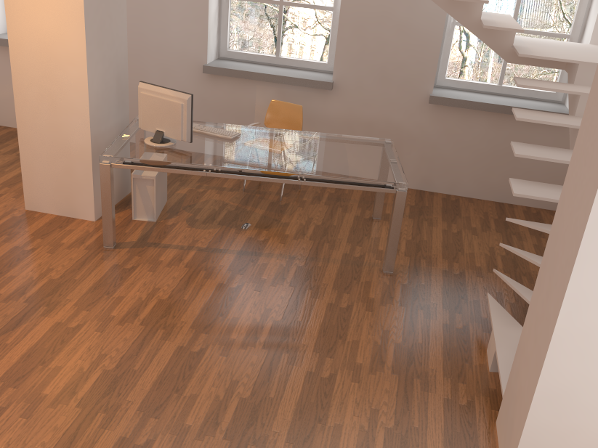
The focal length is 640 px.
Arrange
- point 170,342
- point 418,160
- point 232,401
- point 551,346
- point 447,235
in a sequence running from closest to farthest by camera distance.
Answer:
point 551,346 → point 232,401 → point 170,342 → point 447,235 → point 418,160

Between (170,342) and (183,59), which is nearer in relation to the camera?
(170,342)

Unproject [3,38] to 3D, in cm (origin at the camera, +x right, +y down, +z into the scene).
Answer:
(-314, -196, 686)

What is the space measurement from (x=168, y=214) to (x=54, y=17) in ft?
5.91

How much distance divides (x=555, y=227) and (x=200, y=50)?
15.0ft

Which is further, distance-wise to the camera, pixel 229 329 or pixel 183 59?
pixel 183 59

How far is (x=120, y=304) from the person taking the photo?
426cm

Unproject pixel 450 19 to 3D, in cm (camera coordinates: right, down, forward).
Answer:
(147, -199, 630)

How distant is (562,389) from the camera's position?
2.80 meters

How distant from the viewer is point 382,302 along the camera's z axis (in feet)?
15.0

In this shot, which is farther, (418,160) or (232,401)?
(418,160)

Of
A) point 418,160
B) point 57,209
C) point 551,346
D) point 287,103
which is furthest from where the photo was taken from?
point 418,160

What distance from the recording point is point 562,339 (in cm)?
270

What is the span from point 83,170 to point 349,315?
245cm

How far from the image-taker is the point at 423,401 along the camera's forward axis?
3635mm

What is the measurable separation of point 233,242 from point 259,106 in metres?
2.00

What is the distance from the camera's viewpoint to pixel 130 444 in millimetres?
3153

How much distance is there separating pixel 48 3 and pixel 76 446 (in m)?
3.19

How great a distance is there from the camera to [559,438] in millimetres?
2900

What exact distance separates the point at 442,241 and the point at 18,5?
12.6 ft

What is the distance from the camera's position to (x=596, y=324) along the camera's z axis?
2.65 metres

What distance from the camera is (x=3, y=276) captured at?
14.6ft

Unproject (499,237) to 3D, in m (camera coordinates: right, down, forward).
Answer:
(1.80, 0.12, 5.78)
